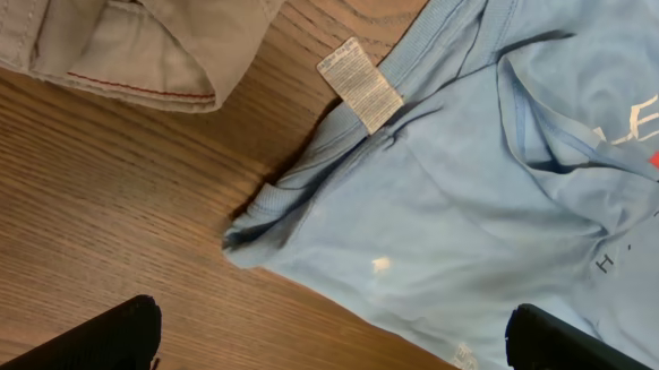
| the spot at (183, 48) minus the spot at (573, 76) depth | -9.3 cm |
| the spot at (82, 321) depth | 23.0 cm |
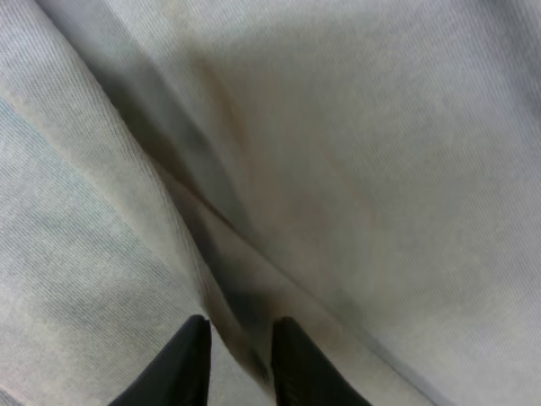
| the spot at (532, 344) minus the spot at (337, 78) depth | 2.5 cm |
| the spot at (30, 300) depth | 10.2 cm |
